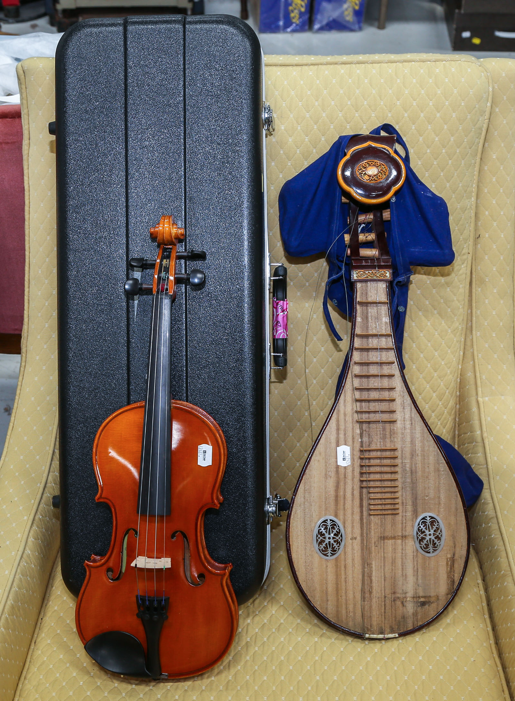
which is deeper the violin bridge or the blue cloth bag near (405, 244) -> The blue cloth bag
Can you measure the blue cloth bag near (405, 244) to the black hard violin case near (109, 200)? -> 404 mm
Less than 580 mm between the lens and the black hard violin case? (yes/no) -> No
